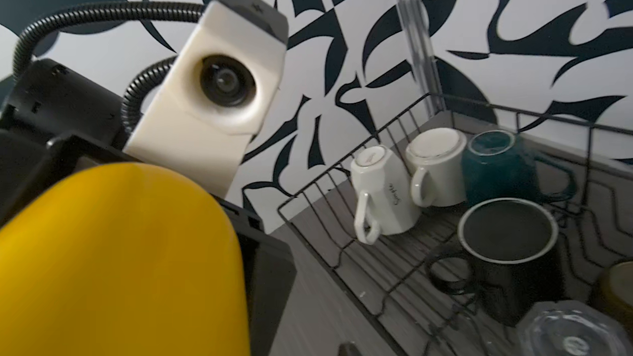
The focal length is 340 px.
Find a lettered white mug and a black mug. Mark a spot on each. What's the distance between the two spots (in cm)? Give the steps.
Lettered white mug: pixel (386, 200), depth ≈ 47.3 cm
Black mug: pixel (504, 246), depth ≈ 30.6 cm
Difference across the image ≈ 6.0 cm
Depth difference = 47.3 − 30.6 = 16.7 cm
Total distance = √(difference across the image² + depth difference²) = √(6.0² + 16.7²) = 17.7 cm
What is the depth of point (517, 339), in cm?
25.9
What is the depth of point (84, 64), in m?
0.54
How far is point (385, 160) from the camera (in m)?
0.46
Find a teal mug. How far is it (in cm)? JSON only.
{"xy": [494, 168], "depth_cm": 37.4}
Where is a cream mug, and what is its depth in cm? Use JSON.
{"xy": [436, 168], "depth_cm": 46.6}
